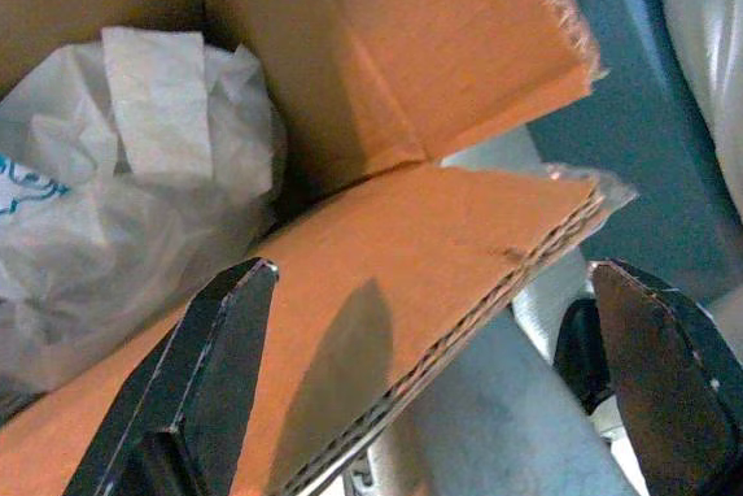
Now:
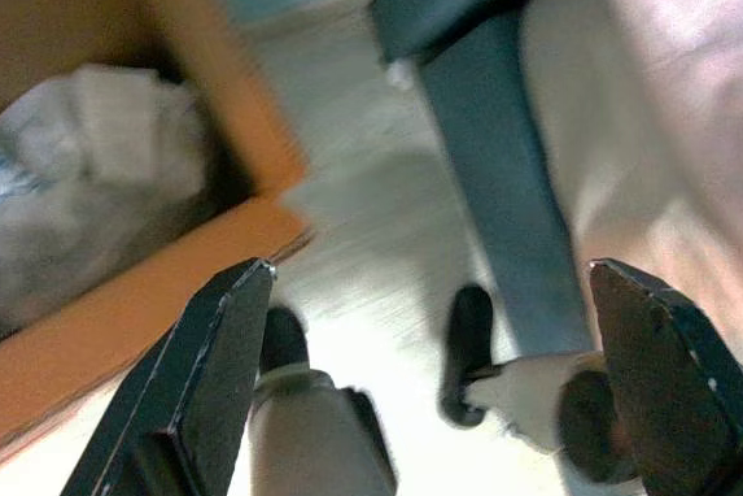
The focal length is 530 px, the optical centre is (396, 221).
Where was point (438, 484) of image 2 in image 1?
out of view
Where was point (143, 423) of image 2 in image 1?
on the gripper
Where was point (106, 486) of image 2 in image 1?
on the gripper
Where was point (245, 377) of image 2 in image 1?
on the gripper
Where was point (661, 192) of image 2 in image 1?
out of view
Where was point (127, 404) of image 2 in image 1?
on the gripper
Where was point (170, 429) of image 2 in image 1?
on the gripper
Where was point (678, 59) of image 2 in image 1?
out of view
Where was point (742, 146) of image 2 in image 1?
out of view
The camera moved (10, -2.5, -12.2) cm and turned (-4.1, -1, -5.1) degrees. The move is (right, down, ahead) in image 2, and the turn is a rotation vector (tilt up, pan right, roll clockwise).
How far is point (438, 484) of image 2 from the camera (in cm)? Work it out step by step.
Same point in image 1: out of view, so can't triangulate
Depth by eye ≈ 68.5 cm
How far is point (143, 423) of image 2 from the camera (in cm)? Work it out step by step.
Same point in image 1: it moves with the camera, so can't triangulate
Depth by eye ≈ 6.5 cm
